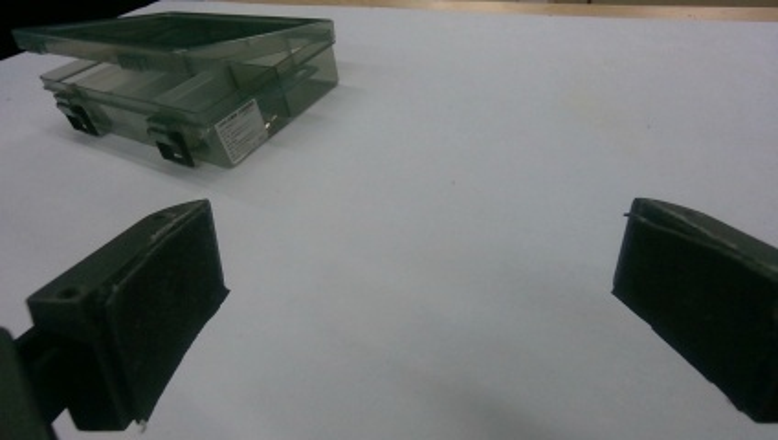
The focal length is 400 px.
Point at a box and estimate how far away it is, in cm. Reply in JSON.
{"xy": [217, 68], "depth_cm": 26.6}
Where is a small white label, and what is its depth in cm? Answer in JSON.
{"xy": [241, 131], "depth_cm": 25.0}
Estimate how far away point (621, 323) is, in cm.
14.1
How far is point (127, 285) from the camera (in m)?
0.06
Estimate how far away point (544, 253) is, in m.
0.17
